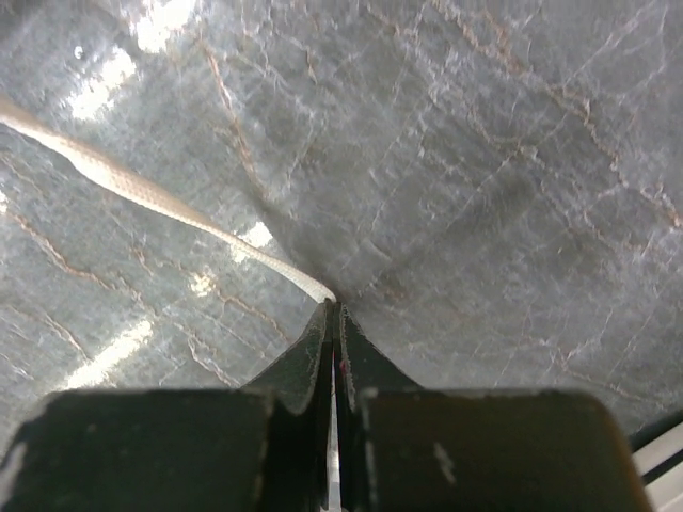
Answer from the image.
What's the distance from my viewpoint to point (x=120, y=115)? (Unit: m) 0.128 m
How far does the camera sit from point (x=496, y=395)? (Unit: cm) 3.4 cm
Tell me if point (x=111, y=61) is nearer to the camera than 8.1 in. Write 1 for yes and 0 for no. 1
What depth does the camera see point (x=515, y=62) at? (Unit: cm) 12.0 cm
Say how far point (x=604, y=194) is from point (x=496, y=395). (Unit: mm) 129 mm
